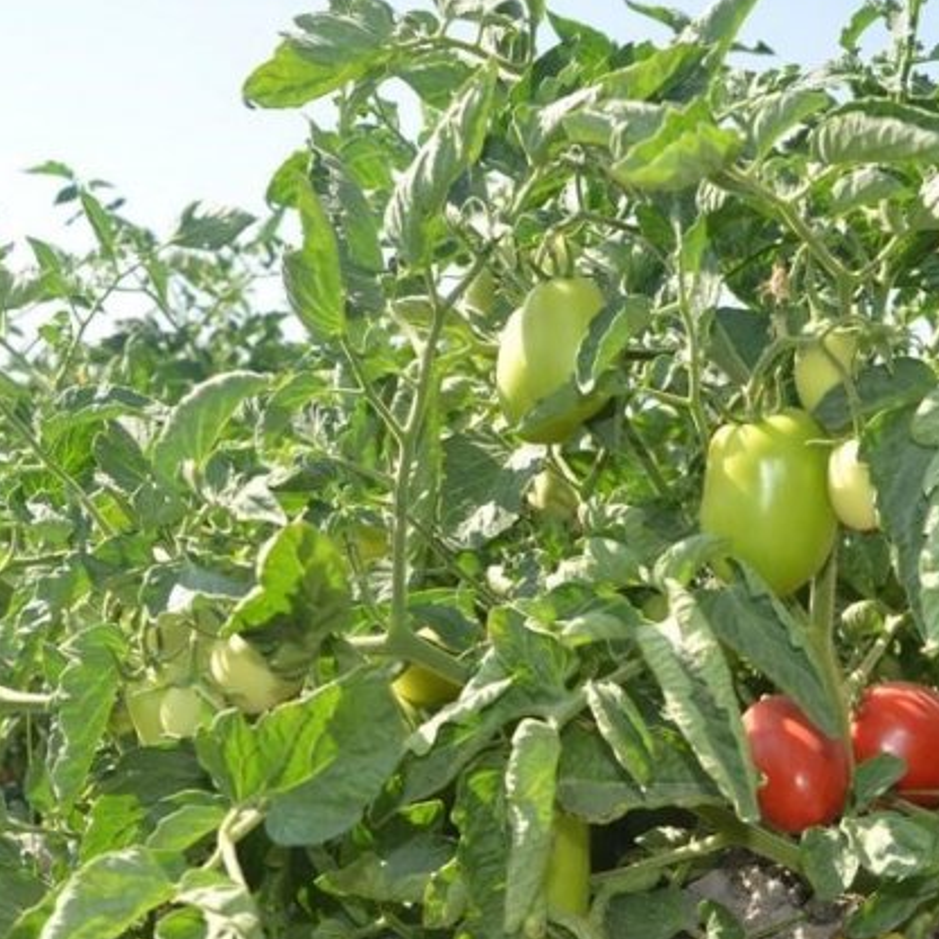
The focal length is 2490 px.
The distance from the camera to the ripe red tomato seen at (795, 766) is 107.0 centimetres.
The camera sees the green tomato seen at (770, 497) at a depth of 102.9 centimetres.
Between the point at (165, 667) and the serrated leaf seen at (703, 698), the nearer to the camera turns out to be the serrated leaf seen at (703, 698).
From where the picture was taken, the point at (908, 773) is about 111.9 centimetres away.
